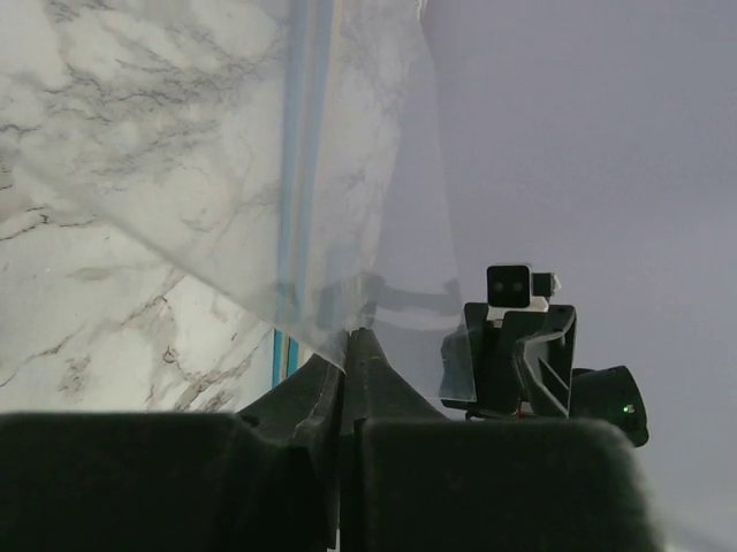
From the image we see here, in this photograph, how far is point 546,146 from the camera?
622mm

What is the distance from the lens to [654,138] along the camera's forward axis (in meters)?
0.586

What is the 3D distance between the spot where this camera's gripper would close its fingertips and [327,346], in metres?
0.030

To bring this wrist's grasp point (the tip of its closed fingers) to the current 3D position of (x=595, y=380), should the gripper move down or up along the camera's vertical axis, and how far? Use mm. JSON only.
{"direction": "down", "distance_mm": 69}

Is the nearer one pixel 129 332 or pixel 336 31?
pixel 129 332

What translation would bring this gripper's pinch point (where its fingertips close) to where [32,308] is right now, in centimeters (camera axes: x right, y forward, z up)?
(-10.8, 0.1, 1.0)

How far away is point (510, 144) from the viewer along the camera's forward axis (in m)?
0.633

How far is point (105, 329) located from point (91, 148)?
7.4 cm

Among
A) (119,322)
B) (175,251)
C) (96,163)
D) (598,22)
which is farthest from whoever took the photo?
(598,22)

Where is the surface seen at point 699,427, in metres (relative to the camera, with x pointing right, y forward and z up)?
(0.498, 0.676, -0.221)

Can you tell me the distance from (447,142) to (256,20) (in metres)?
0.461

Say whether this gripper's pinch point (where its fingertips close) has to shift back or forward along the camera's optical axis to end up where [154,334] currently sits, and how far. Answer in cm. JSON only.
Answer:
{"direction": "forward", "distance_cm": 7.0}

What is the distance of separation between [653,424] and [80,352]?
2.567 feet

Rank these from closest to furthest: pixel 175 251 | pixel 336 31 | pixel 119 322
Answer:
pixel 119 322
pixel 175 251
pixel 336 31

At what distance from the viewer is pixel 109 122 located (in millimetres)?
160

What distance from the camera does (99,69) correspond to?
0.492 ft

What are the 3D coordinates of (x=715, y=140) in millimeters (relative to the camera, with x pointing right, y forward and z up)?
(440, 570, 180)

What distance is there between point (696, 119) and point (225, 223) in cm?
61.3

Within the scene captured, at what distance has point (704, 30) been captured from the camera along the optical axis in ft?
1.774

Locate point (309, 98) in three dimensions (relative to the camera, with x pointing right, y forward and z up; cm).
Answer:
(-4.4, 31.7, 12.9)

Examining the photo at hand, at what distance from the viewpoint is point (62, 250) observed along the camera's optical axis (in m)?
0.156

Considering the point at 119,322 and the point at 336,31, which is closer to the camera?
the point at 119,322

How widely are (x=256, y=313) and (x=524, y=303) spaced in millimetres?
241

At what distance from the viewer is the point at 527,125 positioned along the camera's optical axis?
620 mm

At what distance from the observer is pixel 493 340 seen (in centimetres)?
38.2

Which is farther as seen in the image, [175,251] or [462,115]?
[462,115]

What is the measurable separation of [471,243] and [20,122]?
61.3 centimetres
